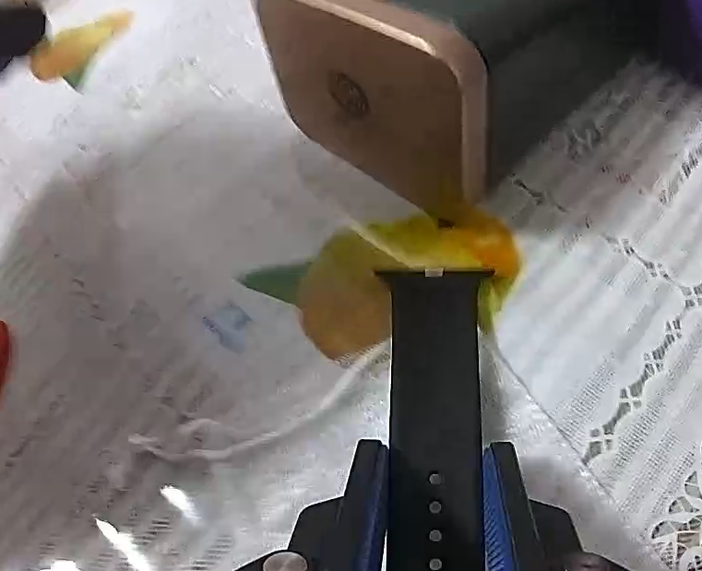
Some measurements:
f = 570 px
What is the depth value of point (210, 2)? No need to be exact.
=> Looks like 26 centimeters.
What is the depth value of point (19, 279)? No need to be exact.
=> Looks like 19 centimeters.
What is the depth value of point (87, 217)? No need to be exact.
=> Looks like 20 centimeters.
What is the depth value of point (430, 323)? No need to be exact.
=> Looks like 14 centimeters.
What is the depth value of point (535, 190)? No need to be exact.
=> Looks like 17 centimeters.
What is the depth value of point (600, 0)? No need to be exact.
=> Looks like 14 centimeters.
